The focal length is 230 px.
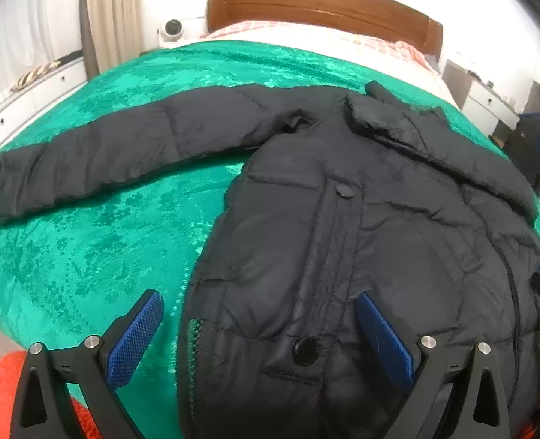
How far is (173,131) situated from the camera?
0.20 metres

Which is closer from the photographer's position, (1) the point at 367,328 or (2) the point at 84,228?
(1) the point at 367,328

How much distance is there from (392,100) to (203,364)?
0.47 m

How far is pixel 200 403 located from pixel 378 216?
0.15m

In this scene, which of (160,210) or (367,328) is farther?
(160,210)

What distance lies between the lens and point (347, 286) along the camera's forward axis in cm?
11.5

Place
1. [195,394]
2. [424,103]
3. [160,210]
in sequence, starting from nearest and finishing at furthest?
[195,394] < [160,210] < [424,103]

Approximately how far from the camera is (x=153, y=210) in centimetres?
16.4

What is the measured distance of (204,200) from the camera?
17.4 centimetres

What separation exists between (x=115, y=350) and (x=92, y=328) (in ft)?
0.23

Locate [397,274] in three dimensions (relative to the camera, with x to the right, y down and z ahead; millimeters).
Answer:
(75, 31, 118)

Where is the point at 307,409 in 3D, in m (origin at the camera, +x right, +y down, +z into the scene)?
(0.019, 0.087, 0.077)

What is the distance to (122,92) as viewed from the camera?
13.59 inches

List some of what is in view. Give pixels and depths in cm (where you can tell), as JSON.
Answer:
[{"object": "wooden headboard", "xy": [317, 4]}, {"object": "black puffer jacket", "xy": [335, 222], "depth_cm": 14.2}, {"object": "green blanket", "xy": [92, 240], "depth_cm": 13.9}, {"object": "dark bag", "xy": [534, 146]}, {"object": "orange cloth", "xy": [10, 390]}, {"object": "black button", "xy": [306, 351], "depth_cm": 9.3}]

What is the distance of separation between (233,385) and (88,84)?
0.86m

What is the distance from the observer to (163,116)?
0.22 meters

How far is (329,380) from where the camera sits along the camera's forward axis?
0.09 m

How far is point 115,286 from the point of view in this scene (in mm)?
119
